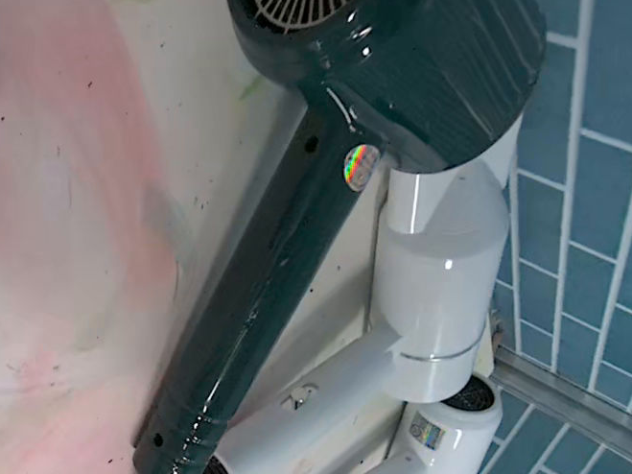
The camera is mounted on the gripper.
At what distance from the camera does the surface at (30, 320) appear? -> 215 mm
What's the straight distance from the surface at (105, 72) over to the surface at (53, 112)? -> 21 mm
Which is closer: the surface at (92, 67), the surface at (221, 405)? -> The surface at (92, 67)
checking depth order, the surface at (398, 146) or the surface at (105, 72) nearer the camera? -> The surface at (105, 72)
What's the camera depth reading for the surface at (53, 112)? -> 199 mm
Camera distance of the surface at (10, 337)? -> 211 mm
